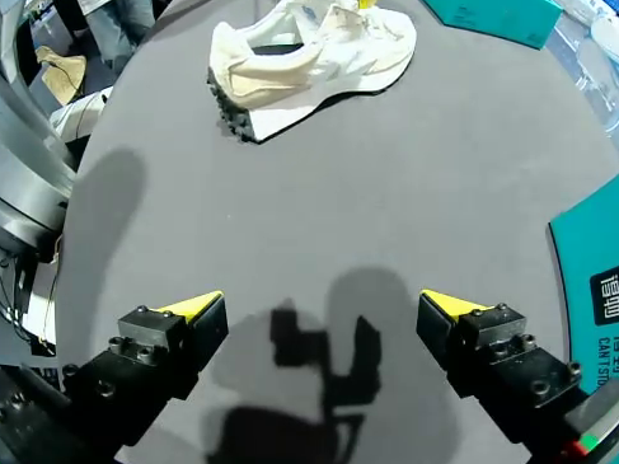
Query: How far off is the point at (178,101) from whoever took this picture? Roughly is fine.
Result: The depth is 0.30 meters.
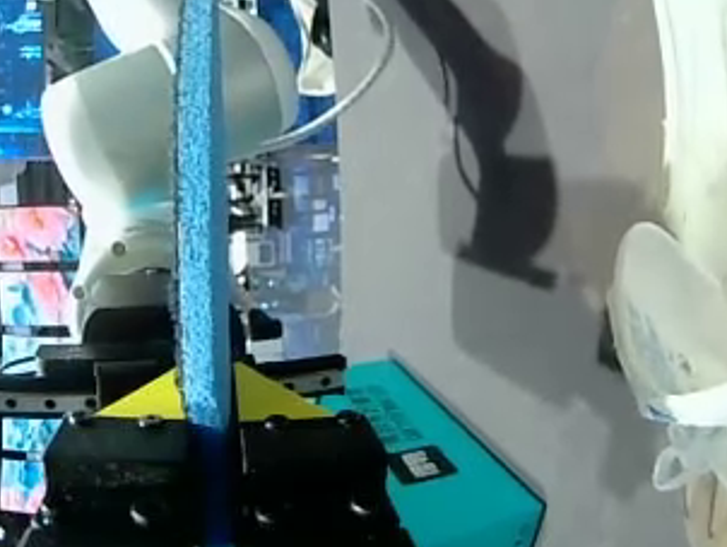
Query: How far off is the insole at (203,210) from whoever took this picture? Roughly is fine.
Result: The depth is 0.09 meters.
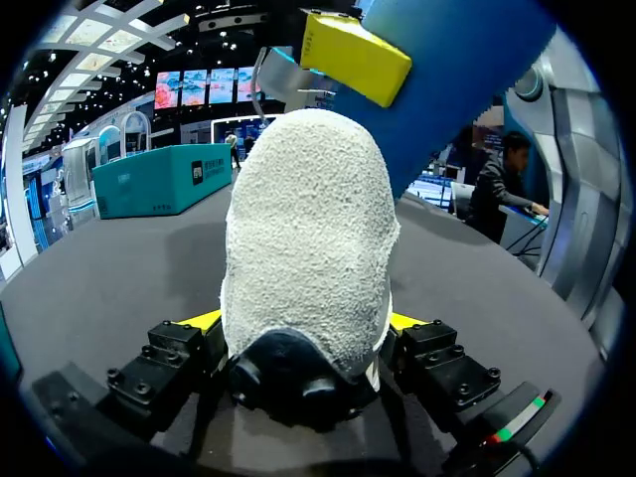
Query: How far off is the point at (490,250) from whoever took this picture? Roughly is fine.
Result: The depth is 0.25 meters.
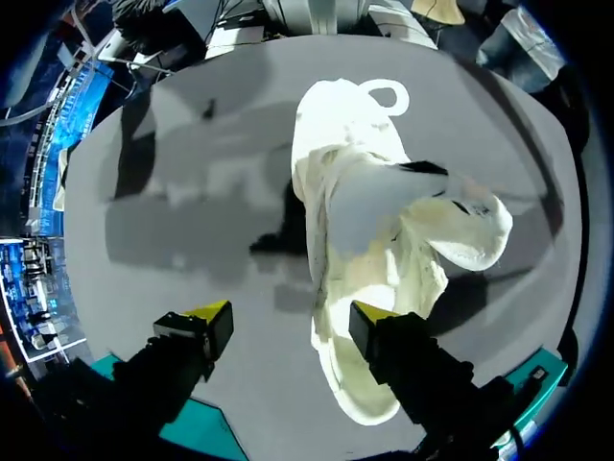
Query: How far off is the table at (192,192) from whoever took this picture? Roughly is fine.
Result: The depth is 0.22 meters.
